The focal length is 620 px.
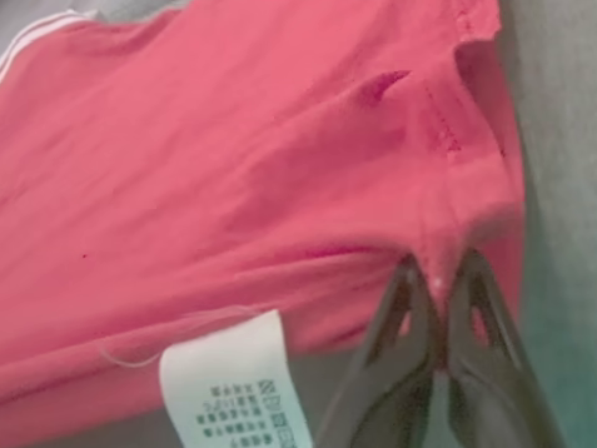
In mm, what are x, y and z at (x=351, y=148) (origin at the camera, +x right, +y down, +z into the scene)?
(16, -23, 190)

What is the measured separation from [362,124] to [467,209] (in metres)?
0.056

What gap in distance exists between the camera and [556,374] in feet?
0.472

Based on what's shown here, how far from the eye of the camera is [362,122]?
0.190 metres

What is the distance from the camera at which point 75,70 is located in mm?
352

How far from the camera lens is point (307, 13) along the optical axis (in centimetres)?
26.5

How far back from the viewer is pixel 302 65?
23.7cm

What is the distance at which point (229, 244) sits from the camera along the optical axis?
0.617ft

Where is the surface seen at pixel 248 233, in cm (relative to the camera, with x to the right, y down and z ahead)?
(-1.4, 0.3, 18.9)

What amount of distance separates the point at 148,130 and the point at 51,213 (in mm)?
48

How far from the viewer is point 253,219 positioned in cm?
19.1

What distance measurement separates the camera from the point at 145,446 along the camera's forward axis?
0.208m

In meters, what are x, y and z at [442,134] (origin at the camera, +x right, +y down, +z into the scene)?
(0.041, -0.026, 0.175)

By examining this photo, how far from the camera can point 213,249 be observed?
0.622 feet
